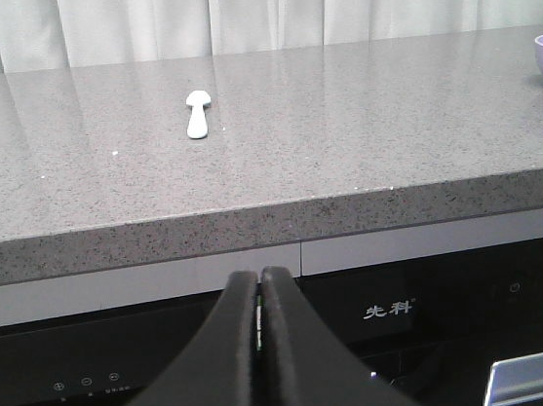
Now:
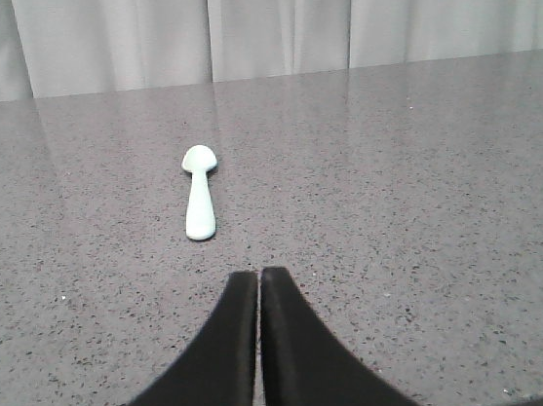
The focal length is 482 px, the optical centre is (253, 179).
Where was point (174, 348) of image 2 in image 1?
[180, 179]
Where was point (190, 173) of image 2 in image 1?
[191, 106]
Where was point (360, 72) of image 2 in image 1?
[331, 48]
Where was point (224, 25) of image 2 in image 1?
[221, 9]
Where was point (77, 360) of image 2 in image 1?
[125, 184]
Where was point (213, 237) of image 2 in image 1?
[206, 137]
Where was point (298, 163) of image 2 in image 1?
[269, 102]
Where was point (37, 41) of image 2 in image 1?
[74, 21]
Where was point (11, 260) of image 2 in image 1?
[76, 149]
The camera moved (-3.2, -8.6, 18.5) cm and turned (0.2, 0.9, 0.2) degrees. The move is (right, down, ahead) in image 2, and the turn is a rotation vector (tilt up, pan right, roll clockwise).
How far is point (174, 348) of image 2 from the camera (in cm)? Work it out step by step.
In image 1: (180, 179)
Lens distortion: small
Without the rotation = (180, 179) rotated by (-0.2, -0.9, -0.2) degrees = (172, 181)
Parallax in y = 181 - 348 = -167 px
Pixels from centre = 181 - 179 = 2 px
Depth = (focal length * move down - pixels from centre * move ahead) / parallax = (482 * (-8.6) - 2 * 18.5) / (-167) = (-4145.2 - 37) / (-167) = -4182.2 / (-167) = 25.0 cm
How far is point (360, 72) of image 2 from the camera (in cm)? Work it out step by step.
In image 1: (331, 48)
Lens distortion: small
Without the rotation = (331, 48) rotated by (-0.2, -0.9, -0.2) degrees = (323, 50)
Parallax in x = 323 - 360 = -37 px
Pixels from centre = 323 - 253 = 70 px
Depth = (focal length * move right - pixels from centre * move ahead) / parallax = (482 * (-3.2) - 70 * 18.5) / (-37) = (-1542.4 - 1295) / (-37) = -2837.4 / (-37) = 76.7 cm
